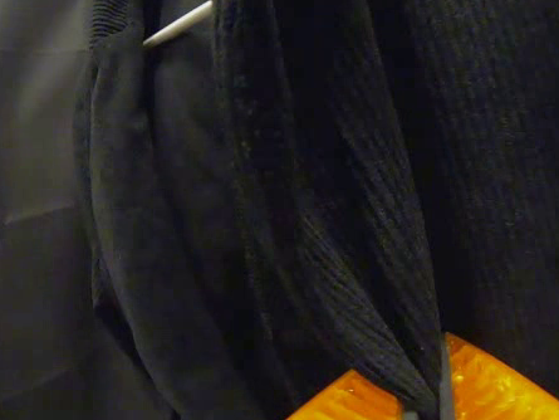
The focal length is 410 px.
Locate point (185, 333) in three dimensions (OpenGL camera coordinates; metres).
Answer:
(-0.059, -0.080, -0.218)

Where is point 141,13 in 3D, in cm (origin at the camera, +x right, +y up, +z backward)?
(-9.7, 12.8, -21.4)

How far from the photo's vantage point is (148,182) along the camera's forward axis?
0.213 m

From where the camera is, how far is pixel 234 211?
21.0cm

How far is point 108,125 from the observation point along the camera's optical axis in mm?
203

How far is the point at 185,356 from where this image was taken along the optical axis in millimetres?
217

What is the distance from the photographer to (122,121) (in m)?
0.204

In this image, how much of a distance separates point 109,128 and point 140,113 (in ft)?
0.065

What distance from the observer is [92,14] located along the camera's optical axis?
19.5cm

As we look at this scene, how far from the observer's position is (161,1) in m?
0.227

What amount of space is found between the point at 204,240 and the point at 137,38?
13.5 cm

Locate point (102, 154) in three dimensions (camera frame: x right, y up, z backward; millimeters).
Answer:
(-101, 29, -206)

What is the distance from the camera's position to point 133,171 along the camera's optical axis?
0.209 metres

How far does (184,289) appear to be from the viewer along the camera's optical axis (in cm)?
22.0

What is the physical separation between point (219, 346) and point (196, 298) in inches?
1.37

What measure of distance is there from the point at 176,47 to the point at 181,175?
83 millimetres
